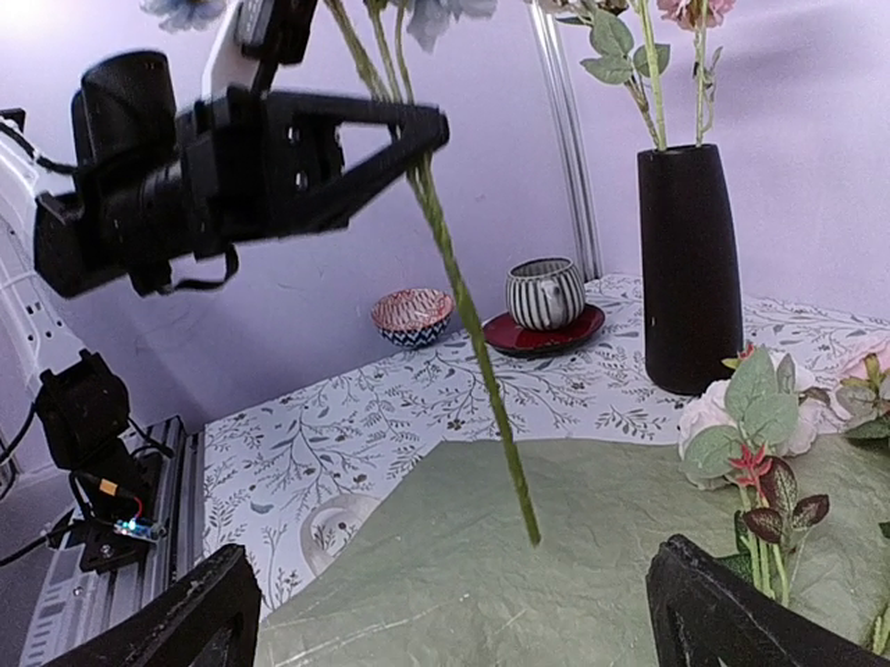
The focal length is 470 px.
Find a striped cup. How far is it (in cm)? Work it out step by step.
Position in the image: (545, 288)
Opposite edges: (508, 294), (583, 294)
Size in pixels = 583 - 508 = 75 px
Actual size: about 9.3 cm
Depth = focal length * actual size / size in pixels = 470 * 9.3 / 75 = 58.3 cm
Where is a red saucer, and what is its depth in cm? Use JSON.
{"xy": [515, 341], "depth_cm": 57.4}
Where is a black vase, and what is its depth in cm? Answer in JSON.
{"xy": [693, 330], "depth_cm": 35.8}
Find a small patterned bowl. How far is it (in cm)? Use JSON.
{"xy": [412, 318], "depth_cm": 66.1}
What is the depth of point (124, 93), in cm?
19.3
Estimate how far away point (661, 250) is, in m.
0.36
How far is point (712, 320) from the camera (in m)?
0.35
